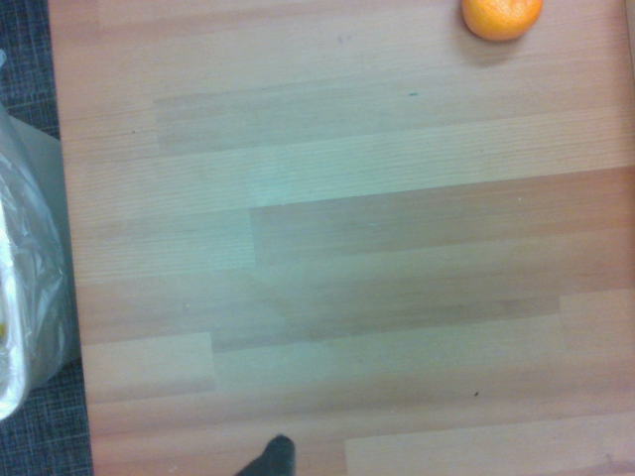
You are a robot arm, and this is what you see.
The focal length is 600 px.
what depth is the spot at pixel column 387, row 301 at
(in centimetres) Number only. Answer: 48.8
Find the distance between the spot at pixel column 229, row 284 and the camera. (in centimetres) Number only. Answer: 49.0
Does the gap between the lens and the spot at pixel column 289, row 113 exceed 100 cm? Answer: No.
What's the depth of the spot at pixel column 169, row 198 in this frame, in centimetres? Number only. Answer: 49.3
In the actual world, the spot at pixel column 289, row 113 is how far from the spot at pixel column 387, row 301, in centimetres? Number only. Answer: 17.4
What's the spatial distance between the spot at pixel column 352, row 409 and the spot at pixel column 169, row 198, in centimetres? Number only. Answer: 22.7
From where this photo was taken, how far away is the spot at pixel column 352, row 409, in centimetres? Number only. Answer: 48.5
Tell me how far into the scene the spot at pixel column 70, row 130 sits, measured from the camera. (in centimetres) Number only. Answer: 49.7
